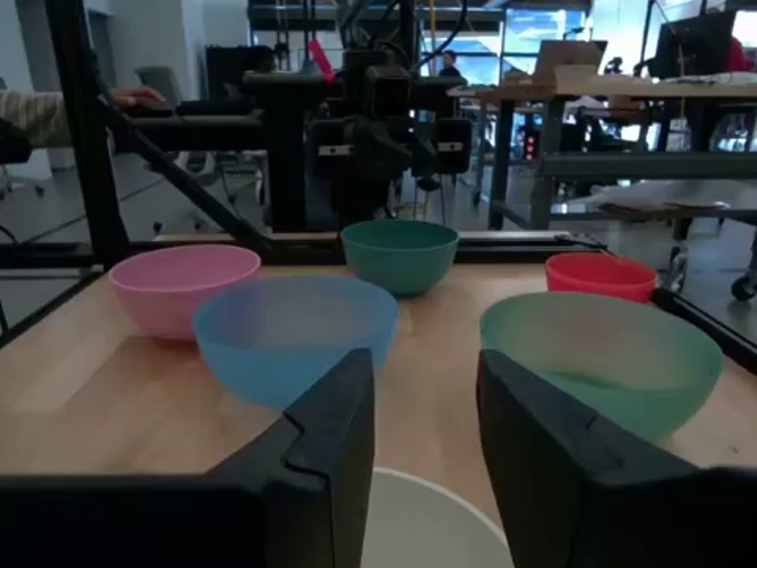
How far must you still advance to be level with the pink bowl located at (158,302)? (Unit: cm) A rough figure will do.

34 cm.

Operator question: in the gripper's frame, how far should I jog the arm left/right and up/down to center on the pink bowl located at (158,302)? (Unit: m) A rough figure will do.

Left by 0.21 m and down by 0.12 m.

